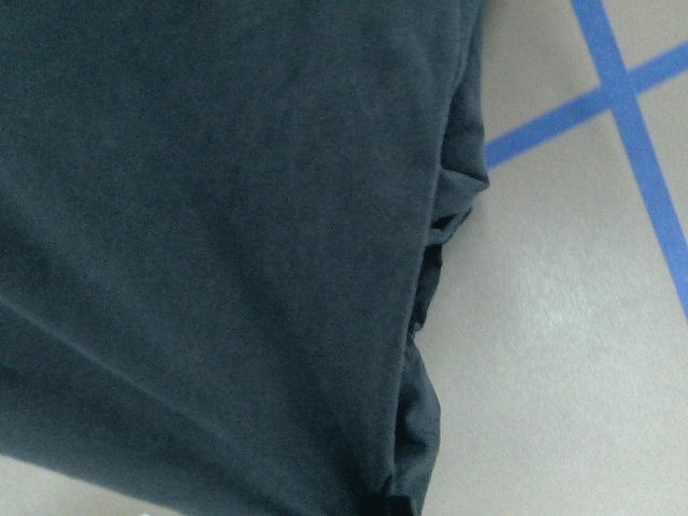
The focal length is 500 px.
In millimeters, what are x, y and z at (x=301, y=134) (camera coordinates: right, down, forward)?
(-16, -43, 177)

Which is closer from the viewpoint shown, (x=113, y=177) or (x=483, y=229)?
(x=113, y=177)

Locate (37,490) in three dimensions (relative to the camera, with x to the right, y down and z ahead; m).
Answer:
(-0.144, 0.109, 0.230)

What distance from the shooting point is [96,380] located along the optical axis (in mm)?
185

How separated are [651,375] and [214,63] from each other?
0.222m

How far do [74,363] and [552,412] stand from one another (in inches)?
7.87

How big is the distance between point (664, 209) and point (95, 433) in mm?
238

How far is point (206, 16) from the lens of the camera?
17.4 cm

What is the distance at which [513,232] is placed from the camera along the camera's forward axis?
0.665 ft

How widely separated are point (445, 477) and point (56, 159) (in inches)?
8.32

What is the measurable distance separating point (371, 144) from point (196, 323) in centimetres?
8.9

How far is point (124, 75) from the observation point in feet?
0.586

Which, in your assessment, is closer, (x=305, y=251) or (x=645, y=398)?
(x=305, y=251)

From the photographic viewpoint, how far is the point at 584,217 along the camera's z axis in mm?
201

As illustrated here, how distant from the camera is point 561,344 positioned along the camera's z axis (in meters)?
0.215

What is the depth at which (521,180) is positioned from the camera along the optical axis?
197mm

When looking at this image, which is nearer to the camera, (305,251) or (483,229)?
(305,251)

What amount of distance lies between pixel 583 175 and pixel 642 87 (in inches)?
1.50

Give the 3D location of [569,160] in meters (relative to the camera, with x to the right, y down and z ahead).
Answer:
(0.088, -0.038, 0.195)

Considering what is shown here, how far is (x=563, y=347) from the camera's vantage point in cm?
21.5

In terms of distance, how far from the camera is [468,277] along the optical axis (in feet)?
0.681
